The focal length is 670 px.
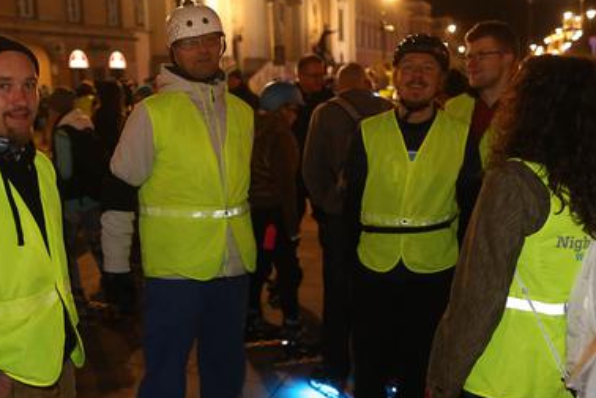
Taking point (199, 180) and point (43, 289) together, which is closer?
point (43, 289)

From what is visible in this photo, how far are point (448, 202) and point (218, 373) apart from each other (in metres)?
1.44

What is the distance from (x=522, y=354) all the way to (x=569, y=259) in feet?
1.15

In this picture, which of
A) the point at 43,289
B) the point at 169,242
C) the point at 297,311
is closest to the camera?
the point at 43,289

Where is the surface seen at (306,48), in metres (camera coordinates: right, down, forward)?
(0.60, -12.59, 57.54)

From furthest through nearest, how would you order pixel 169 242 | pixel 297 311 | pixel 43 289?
pixel 297 311 → pixel 169 242 → pixel 43 289

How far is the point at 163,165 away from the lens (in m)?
3.14

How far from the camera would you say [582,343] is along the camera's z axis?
2226mm

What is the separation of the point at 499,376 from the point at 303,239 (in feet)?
24.5

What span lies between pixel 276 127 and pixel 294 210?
27.3 inches

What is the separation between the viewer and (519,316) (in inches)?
93.3

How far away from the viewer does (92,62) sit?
34.6 m

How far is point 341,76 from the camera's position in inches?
213

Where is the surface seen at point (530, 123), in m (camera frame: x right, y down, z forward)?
(0.77, -0.25, 2.36)

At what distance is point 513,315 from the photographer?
2.38 metres

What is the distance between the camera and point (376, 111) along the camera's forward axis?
469 cm

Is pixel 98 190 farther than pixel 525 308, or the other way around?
pixel 98 190

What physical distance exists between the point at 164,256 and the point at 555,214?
171 cm

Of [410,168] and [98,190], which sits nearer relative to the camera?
[410,168]

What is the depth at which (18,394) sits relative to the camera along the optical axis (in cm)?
216

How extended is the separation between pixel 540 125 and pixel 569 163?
157 millimetres

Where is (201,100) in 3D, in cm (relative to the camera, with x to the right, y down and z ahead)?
(-47, -48, 324)

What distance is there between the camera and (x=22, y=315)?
2.15 meters
